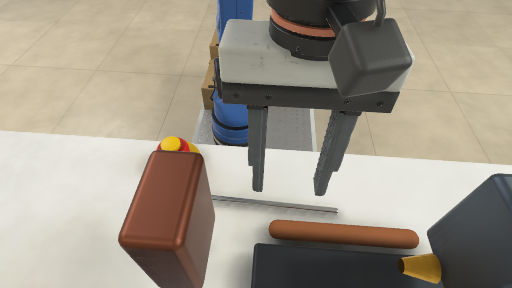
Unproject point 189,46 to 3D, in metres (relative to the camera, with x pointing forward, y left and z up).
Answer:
(2.183, 0.509, 0.746)

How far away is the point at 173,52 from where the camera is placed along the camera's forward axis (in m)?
2.127

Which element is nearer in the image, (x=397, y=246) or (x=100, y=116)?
(x=397, y=246)

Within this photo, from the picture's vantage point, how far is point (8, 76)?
1.906m

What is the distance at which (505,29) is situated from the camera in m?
2.451

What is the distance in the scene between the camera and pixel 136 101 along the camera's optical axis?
177.4cm

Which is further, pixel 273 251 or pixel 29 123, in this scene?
pixel 29 123

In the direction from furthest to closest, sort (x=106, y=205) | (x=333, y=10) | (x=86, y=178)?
(x=86, y=178), (x=106, y=205), (x=333, y=10)

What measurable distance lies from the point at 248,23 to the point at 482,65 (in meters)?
2.568

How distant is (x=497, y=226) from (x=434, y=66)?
2.234 m

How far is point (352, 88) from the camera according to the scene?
121 mm

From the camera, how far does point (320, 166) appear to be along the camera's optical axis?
0.294 m

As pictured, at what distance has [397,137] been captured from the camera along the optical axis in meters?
1.625

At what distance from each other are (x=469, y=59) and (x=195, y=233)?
262.2 centimetres

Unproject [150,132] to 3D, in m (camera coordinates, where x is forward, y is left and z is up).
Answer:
(1.611, 0.596, 0.065)

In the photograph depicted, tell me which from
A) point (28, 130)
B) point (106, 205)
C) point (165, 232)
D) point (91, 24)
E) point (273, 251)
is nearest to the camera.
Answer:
point (165, 232)

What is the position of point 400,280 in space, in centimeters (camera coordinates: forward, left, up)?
(36.1, -18.3, -17.3)

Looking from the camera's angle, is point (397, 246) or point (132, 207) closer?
point (132, 207)

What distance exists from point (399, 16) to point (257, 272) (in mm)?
2866

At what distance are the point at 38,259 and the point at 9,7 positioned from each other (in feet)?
10.315

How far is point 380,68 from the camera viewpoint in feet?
0.361

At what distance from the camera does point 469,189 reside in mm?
493

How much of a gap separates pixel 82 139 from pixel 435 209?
2.108 feet
